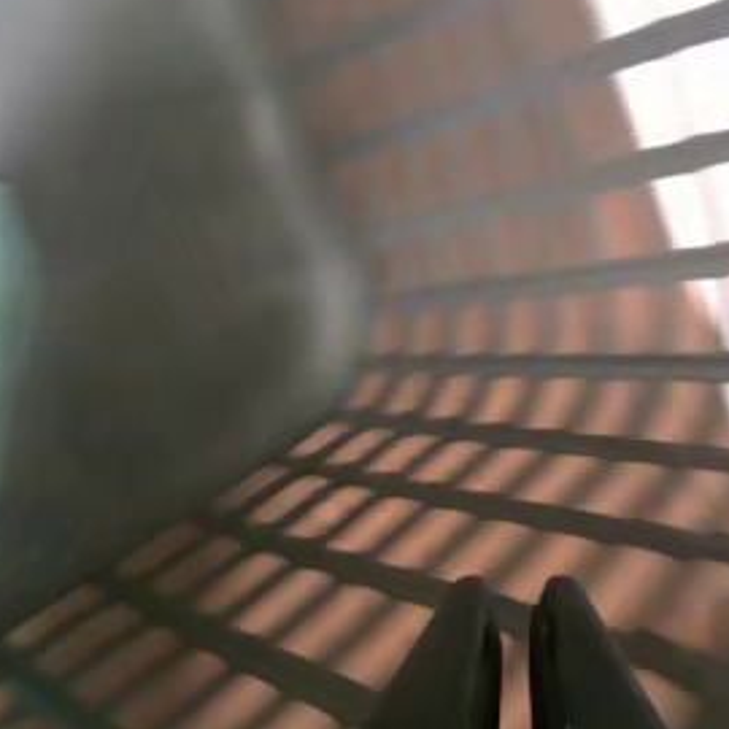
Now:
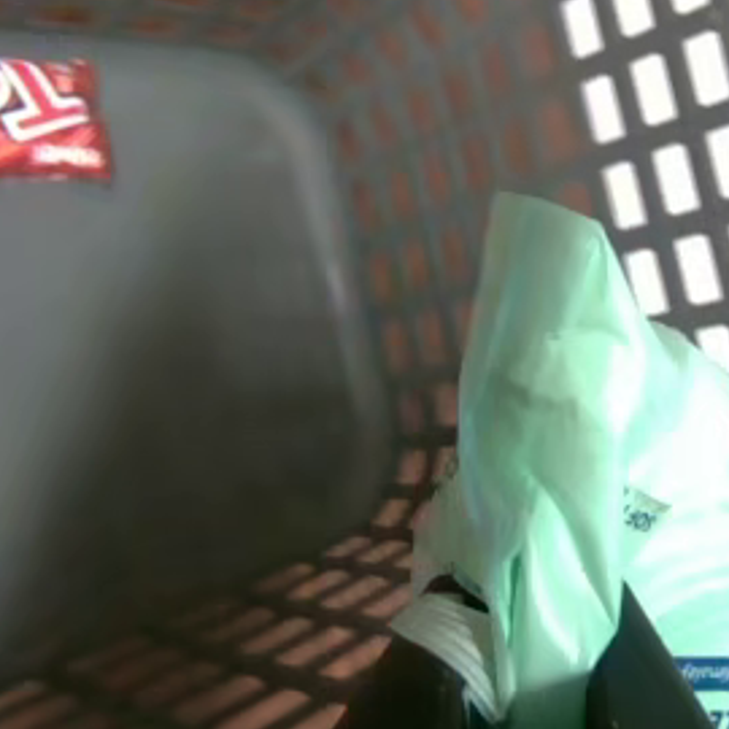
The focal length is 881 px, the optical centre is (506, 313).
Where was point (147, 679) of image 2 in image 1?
[93, 645]
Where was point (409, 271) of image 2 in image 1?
[349, 100]
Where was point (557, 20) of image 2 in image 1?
out of view
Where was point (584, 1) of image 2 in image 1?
out of view
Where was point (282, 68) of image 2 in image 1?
out of view
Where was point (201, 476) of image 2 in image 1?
[130, 385]
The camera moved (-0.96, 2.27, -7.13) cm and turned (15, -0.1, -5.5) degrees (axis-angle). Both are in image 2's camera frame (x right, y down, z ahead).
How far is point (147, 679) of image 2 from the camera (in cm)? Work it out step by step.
In image 1: (93, 645)
Lens distortion: small
With the camera's turn undone = (93, 645) rotated by (-15, 0.1, 5.5) degrees = (-11, 893)
Disparity in y = 893 - 679 = 214 px
Pixels from centre = 893 - 313 = 580 px
Depth = (focal length · move down - pixels from centre · move ahead) / disparity = (881 · 2.27 - 580 · (-7.13)) / 214 = (1999.87 - (-4135.4)) / 214 = 6135.27 / 214 = 28.7 cm
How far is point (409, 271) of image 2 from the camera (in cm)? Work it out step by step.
In image 1: (349, 100)
Lens distortion: small
With the camera's turn undone = (349, 100) rotated by (-15, 0.1, 5.5) degrees = (365, 321)
Disparity in y = 321 - 271 = 50 px
Pixels from centre = 321 - 313 = 8 px
Depth = (focal length · move down - pixels from centre · move ahead) / disparity = (881 · 2.27 - 8 · (-7.13)) / 50 = (1999.87 - (-57.04)) / 50 = 2056.91 / 50 = 41.1 cm
